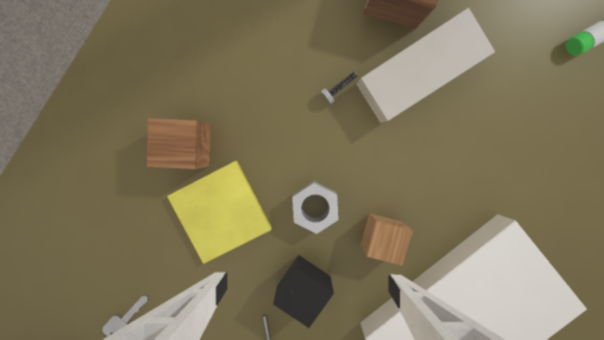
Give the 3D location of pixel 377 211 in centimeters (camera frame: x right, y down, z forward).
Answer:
(7.0, 3.8, 30.2)

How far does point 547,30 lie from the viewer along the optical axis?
0.289m

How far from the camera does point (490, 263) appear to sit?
27.6 cm

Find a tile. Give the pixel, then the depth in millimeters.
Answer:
[220, 212], 297 millimeters

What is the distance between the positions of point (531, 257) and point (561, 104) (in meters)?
0.139

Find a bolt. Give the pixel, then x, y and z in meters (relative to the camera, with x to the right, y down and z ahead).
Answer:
[338,88], at (0.032, -0.071, 0.285)

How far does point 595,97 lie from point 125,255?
1.486ft

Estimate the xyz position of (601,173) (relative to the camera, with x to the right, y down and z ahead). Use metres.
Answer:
(0.273, 0.003, 0.297)

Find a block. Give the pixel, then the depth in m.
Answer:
(303,291), 0.270 m

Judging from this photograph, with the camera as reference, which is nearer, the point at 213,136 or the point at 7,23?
the point at 213,136

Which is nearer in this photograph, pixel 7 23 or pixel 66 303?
pixel 66 303

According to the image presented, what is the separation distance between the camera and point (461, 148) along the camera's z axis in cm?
29.7

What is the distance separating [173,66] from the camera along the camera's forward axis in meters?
0.295

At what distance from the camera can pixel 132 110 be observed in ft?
0.979

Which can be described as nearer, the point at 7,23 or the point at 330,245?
the point at 330,245

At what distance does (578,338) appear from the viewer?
308 millimetres

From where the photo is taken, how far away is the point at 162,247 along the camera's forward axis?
30.7 cm

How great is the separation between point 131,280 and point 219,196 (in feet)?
0.392

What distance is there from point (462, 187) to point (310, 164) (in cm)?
14.1

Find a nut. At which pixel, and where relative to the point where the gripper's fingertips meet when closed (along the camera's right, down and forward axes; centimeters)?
[322, 219], offset (1.6, -0.1, 15.6)

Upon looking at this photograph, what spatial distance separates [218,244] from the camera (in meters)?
0.299
